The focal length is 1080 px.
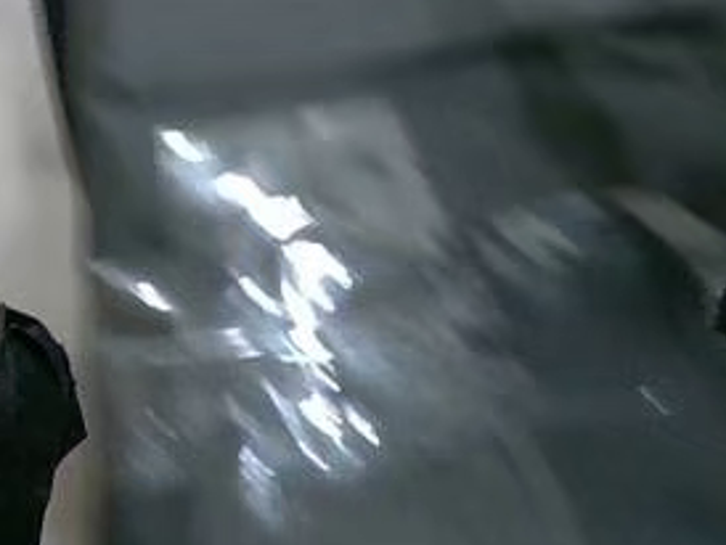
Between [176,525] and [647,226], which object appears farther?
[647,226]

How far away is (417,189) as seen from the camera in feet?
0.81

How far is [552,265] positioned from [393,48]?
0.10 m

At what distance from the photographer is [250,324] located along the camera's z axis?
0.21 meters

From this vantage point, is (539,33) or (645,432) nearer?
(645,432)

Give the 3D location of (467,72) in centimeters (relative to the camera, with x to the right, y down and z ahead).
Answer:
(2.8, -5.3, 28.6)

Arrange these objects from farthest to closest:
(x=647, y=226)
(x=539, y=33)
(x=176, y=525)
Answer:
(x=539, y=33) → (x=647, y=226) → (x=176, y=525)

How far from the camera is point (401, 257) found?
0.23m

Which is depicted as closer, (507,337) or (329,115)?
(507,337)

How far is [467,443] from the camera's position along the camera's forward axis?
188 mm

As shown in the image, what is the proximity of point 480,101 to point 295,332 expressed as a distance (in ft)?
0.31

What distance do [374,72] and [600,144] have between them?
0.217 ft

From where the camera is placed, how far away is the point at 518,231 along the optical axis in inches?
9.17

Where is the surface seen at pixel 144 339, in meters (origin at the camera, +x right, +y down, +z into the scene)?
(-0.043, 0.013, 0.212)

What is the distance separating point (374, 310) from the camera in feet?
0.70

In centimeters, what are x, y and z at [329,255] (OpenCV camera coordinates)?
(-0.7, -0.4, 22.9)

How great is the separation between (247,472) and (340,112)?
0.388 ft

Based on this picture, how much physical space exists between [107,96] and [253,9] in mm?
59

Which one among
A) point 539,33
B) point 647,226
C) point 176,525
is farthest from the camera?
point 539,33

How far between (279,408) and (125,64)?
0.14m

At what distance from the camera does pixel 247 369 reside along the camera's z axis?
204mm

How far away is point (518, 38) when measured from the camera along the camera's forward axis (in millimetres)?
299

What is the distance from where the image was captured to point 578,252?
22.6 cm
